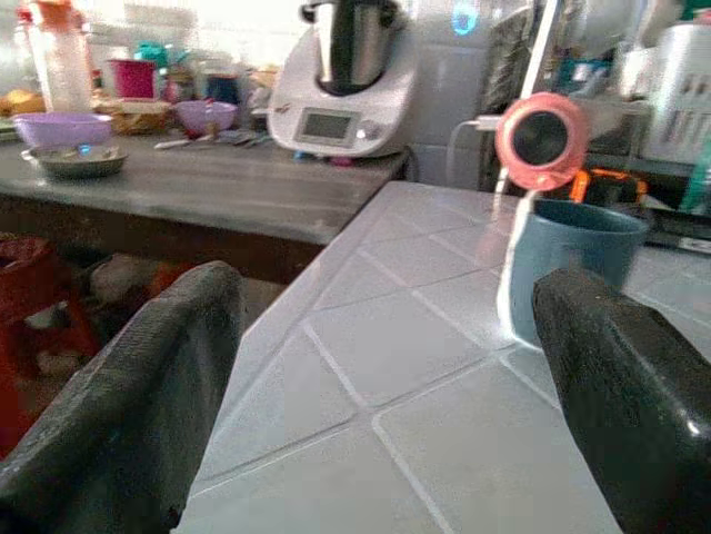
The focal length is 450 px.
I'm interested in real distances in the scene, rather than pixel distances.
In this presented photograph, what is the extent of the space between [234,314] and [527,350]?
0.260m

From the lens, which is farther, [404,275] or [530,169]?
[530,169]

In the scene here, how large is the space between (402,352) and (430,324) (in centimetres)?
4.7

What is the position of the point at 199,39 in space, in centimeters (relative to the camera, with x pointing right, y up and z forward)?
(-40.5, 57.8, 117.2)

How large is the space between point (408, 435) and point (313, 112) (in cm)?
78.7

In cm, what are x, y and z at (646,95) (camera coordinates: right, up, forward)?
(47.2, 26.8, 72.3)

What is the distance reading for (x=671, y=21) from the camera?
0.830 meters

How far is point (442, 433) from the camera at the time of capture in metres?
0.227

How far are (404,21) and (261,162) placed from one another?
0.419 m

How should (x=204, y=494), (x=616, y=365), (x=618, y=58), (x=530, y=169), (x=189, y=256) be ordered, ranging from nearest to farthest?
(x=616, y=365) → (x=204, y=494) → (x=189, y=256) → (x=530, y=169) → (x=618, y=58)

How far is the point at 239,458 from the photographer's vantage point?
200mm

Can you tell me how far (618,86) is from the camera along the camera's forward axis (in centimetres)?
84.1

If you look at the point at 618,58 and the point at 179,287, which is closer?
the point at 179,287

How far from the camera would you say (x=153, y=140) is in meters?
0.967

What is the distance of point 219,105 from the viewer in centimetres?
111.9

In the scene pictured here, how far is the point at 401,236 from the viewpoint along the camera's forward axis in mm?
525

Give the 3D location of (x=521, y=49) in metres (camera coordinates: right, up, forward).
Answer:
(0.323, 0.407, 0.863)

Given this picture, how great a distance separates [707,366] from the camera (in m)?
0.063

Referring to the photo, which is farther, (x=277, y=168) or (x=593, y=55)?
(x=593, y=55)

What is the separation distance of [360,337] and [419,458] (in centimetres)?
10.7

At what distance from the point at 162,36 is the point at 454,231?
104.0 centimetres

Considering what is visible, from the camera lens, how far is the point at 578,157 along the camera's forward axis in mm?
696

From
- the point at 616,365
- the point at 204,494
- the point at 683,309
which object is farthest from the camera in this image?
the point at 683,309
